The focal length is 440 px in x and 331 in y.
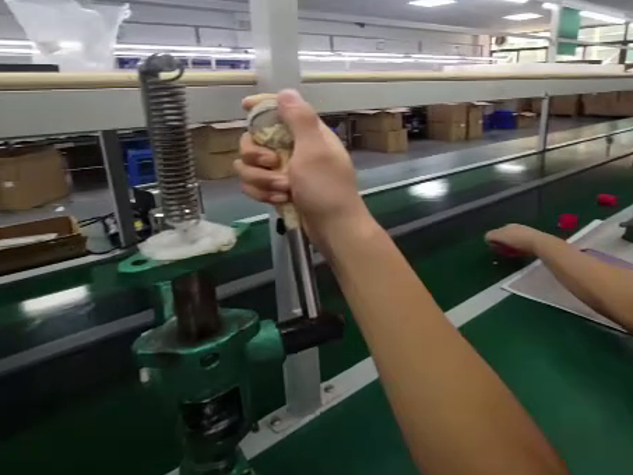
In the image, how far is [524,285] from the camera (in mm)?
809

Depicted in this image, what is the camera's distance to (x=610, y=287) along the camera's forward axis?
637mm

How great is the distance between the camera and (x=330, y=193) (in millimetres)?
279

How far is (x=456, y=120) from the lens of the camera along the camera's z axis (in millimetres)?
6436

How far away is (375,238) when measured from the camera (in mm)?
290

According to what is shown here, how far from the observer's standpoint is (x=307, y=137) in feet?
0.89

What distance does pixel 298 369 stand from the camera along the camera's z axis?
55.4 cm

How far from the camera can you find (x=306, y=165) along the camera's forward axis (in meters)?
0.27

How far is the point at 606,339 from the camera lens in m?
0.67
